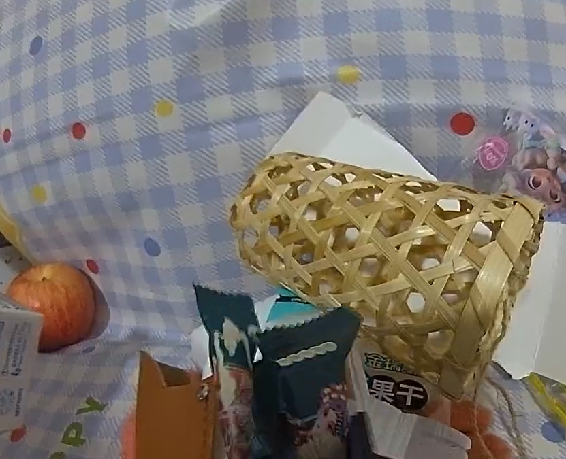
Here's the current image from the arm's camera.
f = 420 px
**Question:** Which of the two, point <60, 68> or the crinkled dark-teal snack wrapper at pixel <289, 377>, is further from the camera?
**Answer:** Of point <60, 68> and the crinkled dark-teal snack wrapper at pixel <289, 377>, the one farther from the camera is point <60, 68>.

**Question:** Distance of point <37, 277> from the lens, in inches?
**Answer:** Seen from the camera, point <37, 277> lies at a depth of 12.1 in.

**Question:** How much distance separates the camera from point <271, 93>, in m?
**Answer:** Point <271, 93> has a depth from the camera of 0.248 m.

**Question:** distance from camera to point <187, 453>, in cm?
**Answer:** Point <187, 453> is at a depth of 12.8 cm.

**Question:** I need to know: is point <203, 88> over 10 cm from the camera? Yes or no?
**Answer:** Yes

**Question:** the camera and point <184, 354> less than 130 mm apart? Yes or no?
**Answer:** No

